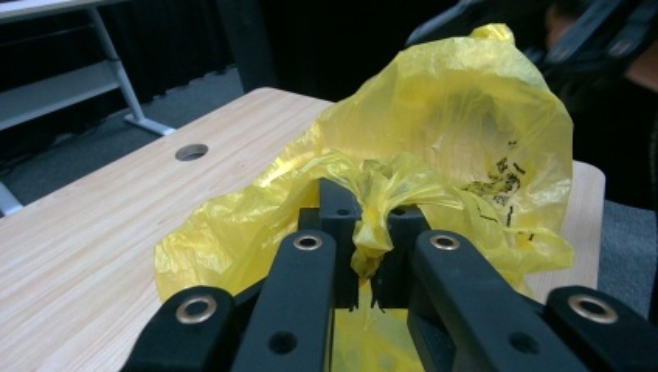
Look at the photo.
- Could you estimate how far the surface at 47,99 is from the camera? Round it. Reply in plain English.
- The distance between the lens and the surface at 47,99 is 1.64m.
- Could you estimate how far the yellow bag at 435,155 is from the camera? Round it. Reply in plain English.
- The distance between the lens and the yellow bag at 435,155 is 0.16m.
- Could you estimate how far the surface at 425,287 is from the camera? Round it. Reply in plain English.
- The distance between the lens and the surface at 425,287 is 0.07m.
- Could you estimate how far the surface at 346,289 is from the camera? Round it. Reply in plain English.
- The distance between the lens and the surface at 346,289 is 0.09m.
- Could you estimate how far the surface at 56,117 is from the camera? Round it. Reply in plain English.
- The distance between the lens and the surface at 56,117 is 1.86m.
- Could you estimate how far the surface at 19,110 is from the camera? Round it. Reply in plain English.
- The distance between the lens and the surface at 19,110 is 1.55m.
